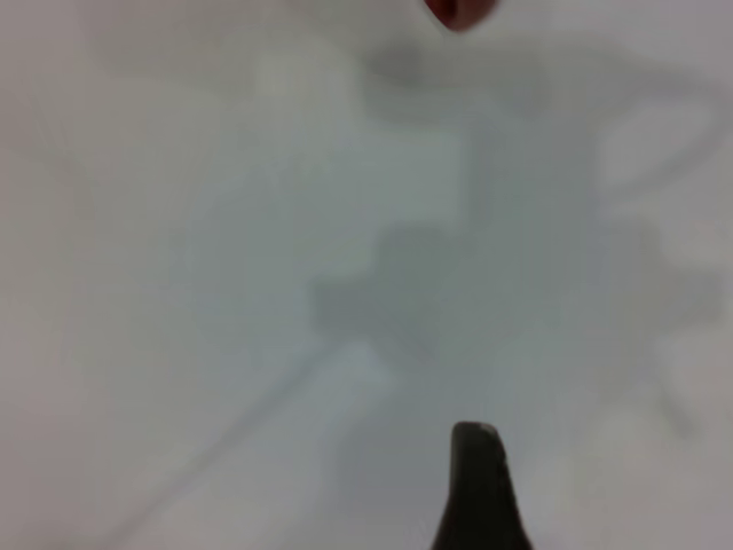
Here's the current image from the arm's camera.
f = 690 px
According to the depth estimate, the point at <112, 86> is 9.9in from the camera.
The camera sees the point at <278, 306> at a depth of 10.8in.
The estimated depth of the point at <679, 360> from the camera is 11.4in.
